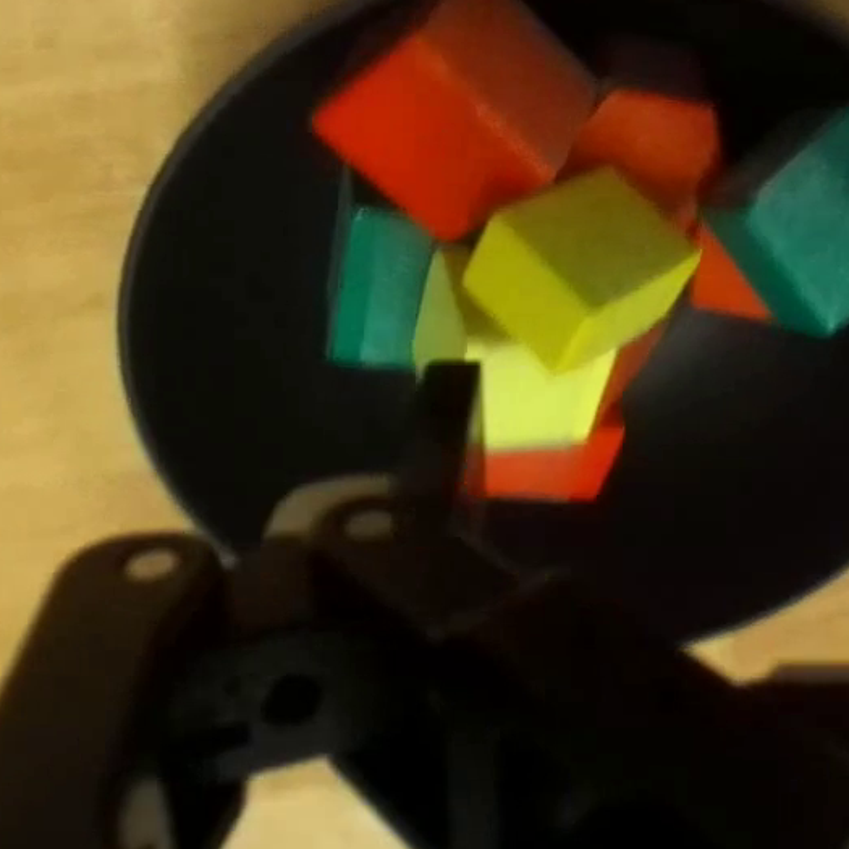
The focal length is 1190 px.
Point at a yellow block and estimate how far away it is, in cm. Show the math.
Pixel: (582, 266)
Edge pixels: (505, 339), (646, 198)
Size in the image = √((646 - 505)² + (339 - 198)²) = 199 px
True size ≈ 4.0 cm
Distance from the camera = focal length × true size / size in the image = 1190 × 4.0 / 199 = 23.9 cm
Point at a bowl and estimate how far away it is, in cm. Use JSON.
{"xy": [807, 456], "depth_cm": 28.1}
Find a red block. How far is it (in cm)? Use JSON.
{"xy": [458, 110], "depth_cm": 21.5}
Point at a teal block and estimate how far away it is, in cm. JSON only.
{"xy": [832, 220], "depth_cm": 23.5}
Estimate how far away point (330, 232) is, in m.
0.268
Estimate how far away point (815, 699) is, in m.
0.092
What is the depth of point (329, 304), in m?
0.264
